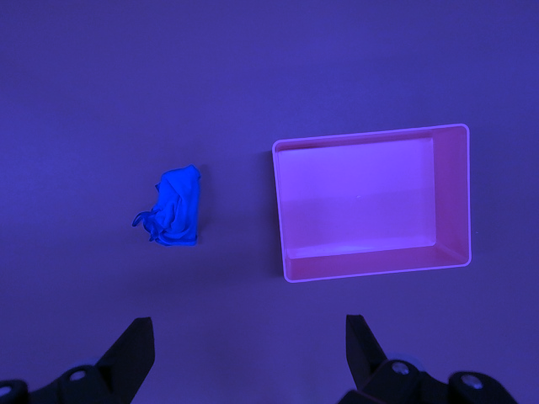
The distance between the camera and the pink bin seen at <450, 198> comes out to 585 millimeters.
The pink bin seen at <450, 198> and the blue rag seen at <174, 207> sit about 501 millimeters from each other.
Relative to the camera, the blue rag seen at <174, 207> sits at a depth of 595 millimeters.
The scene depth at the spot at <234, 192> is 632 millimeters.
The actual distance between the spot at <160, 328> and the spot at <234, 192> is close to 326 millimeters.
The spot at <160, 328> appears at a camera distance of 673 millimeters.
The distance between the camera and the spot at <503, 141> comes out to 616 millimeters.
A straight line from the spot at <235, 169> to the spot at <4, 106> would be 451 millimeters long.
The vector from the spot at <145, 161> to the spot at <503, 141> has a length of 684 millimeters.
